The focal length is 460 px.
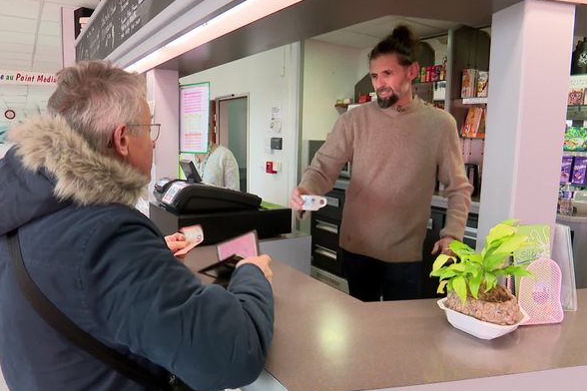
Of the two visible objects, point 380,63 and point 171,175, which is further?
point 171,175

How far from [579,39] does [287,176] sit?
2.79 m

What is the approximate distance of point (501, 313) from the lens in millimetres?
1025

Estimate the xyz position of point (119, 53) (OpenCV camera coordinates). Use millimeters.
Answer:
(-993, -811, 2615)

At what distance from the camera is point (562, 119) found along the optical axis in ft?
4.08

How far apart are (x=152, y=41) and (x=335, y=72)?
3191 mm

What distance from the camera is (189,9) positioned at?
5.31ft

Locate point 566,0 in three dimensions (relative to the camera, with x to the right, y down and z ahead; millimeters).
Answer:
(706, -505, 1188)

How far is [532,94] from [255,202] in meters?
1.30

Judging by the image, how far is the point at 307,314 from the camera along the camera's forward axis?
1.17 meters

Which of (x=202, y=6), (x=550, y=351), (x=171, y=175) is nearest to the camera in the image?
(x=550, y=351)

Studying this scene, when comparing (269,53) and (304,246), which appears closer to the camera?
(304,246)

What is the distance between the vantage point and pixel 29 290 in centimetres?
79

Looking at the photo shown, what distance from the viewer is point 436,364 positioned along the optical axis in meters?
0.92

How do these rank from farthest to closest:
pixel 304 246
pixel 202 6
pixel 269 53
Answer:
pixel 269 53, pixel 304 246, pixel 202 6

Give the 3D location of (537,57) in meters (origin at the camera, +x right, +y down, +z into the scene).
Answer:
(0.64, -0.36, 1.21)

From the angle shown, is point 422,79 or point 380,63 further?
point 422,79

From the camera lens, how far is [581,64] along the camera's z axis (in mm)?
3182

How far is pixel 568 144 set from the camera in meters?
3.33

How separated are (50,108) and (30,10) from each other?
4.89m

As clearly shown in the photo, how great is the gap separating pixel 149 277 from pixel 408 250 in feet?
4.17

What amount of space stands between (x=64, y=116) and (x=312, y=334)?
0.69 meters

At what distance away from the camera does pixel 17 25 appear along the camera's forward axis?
546cm
